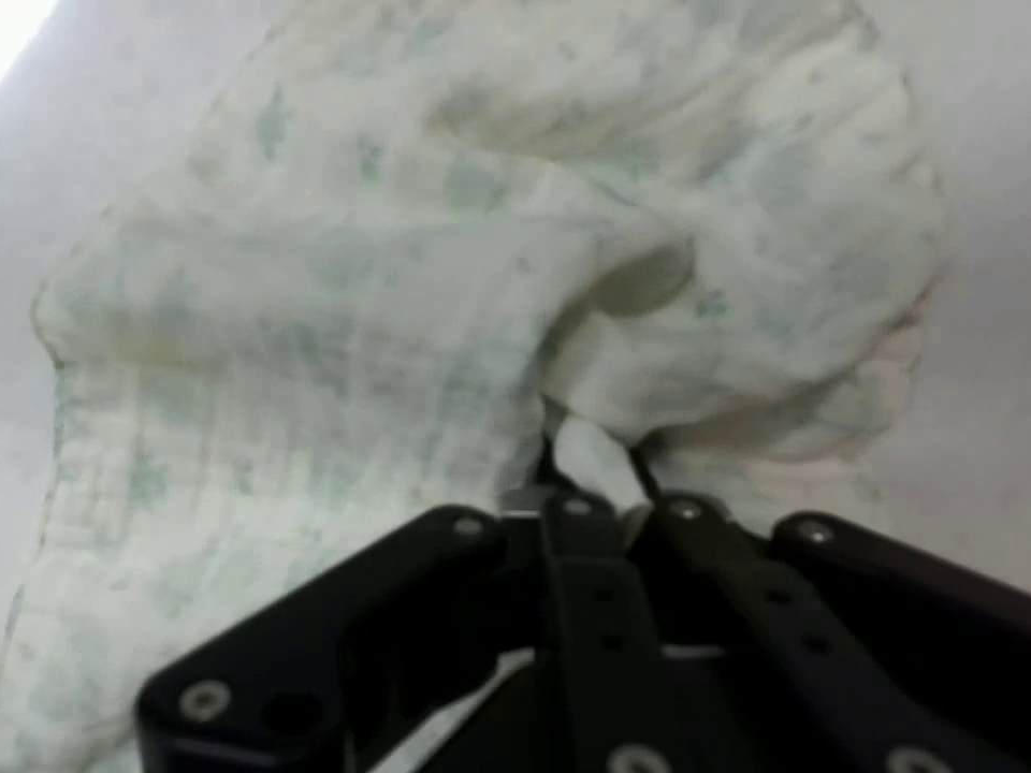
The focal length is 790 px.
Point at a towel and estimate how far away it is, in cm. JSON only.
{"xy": [368, 270], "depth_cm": 14.9}
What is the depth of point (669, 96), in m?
0.150
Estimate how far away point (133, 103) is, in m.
0.158
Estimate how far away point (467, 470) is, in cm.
15.3
